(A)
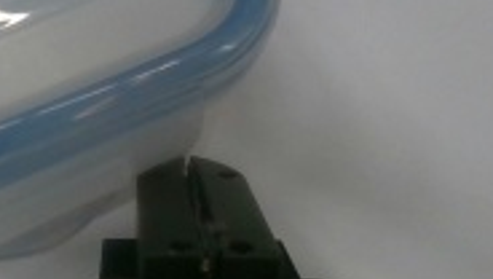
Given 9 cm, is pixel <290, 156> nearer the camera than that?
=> no
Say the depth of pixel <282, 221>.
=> 12.4 cm
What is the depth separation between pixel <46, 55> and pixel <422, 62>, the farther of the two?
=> 2.6 cm
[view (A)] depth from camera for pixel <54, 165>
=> 9.9 cm
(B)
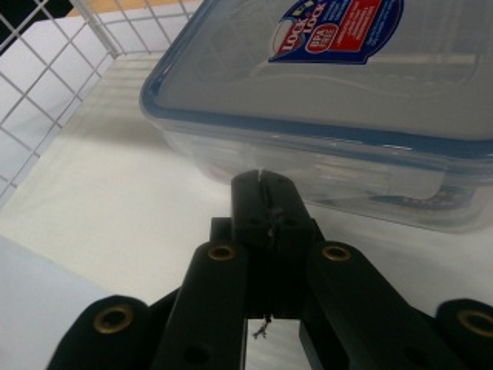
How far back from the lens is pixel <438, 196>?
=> 10.0 cm
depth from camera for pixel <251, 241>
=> 7.8 cm
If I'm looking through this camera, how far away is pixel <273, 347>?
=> 10.2 cm
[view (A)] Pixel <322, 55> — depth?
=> 14.5 cm
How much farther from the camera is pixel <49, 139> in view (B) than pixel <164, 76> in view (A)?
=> 14.2 cm
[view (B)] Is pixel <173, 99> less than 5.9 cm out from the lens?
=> no
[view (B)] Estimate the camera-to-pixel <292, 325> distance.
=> 10.4 cm
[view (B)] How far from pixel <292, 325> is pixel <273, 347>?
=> 0.9 cm
